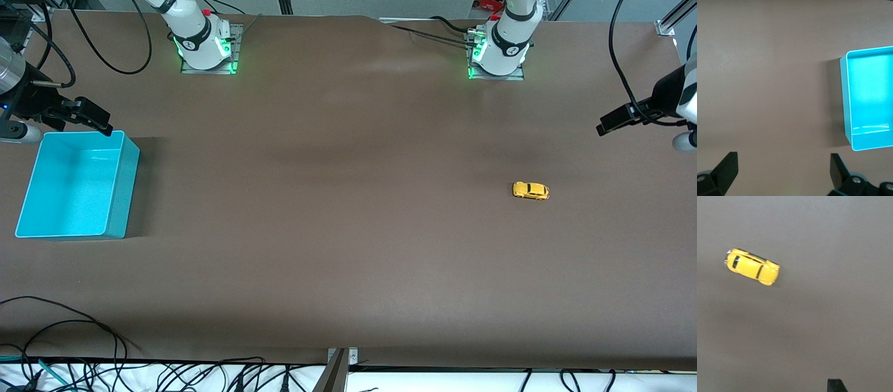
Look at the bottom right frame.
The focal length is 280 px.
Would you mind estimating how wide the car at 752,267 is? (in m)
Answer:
0.045 m wide.
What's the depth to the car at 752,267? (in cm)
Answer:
Around 53.8 cm.
